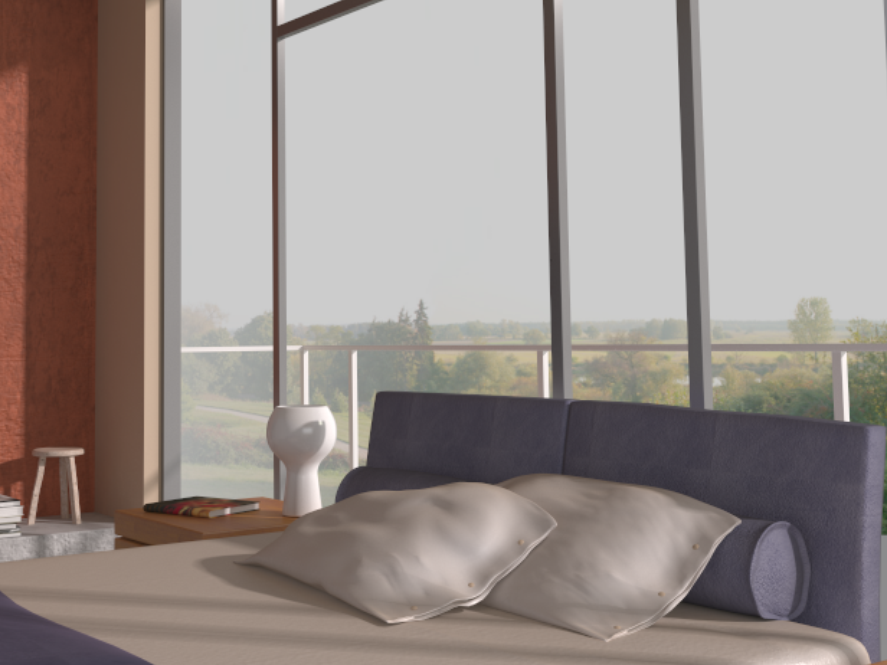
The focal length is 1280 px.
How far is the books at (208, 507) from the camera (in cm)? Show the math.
Edges: (145, 504), (258, 509)
Real size ≈ 36.8 cm
Size in pixels = √((258 − 145)² + (509 − 504)²) = 113 px
Distance from the camera = focal length × real size ÷ size in pixels = 1280 × 36.8 ÷ 113 = 416.8 cm
